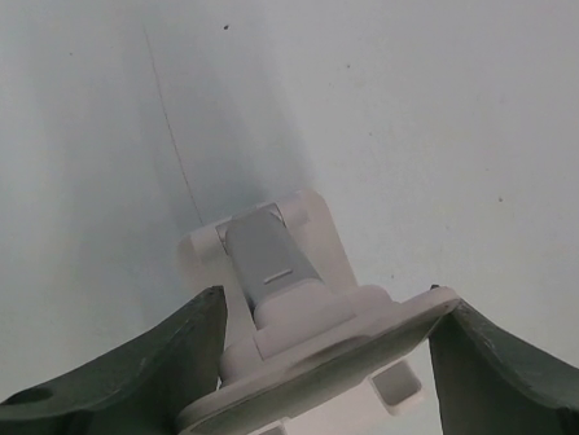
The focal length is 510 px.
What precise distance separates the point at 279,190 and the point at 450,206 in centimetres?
9.2

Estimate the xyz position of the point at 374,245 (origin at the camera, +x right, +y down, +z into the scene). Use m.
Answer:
(0.045, 0.014, 0.260)

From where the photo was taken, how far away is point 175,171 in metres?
0.254

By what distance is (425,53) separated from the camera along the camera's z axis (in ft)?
0.908

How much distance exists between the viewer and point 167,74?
25.9 centimetres

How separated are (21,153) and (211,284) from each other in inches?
4.44

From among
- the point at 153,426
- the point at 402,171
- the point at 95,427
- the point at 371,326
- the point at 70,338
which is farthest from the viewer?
the point at 402,171

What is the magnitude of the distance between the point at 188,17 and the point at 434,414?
9.44 inches

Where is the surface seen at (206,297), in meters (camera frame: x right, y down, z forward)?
(-0.021, 0.020, 0.132)

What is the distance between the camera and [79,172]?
0.249m

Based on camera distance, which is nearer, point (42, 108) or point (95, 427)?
point (95, 427)

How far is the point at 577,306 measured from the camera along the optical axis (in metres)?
0.268

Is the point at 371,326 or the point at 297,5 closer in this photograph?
the point at 371,326

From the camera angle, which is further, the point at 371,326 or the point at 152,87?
the point at 152,87

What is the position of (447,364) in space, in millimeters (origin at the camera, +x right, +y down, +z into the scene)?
(36, 33, 110)

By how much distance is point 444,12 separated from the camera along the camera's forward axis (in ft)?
0.922

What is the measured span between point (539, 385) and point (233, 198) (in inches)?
7.79

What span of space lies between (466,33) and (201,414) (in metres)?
0.259

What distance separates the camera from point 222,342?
138 millimetres

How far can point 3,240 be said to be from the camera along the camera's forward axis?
0.242 m

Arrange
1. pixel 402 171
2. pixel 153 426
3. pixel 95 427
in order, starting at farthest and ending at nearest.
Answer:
pixel 402 171 → pixel 153 426 → pixel 95 427

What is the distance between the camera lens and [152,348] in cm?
9.9

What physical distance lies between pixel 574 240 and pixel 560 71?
9.9cm
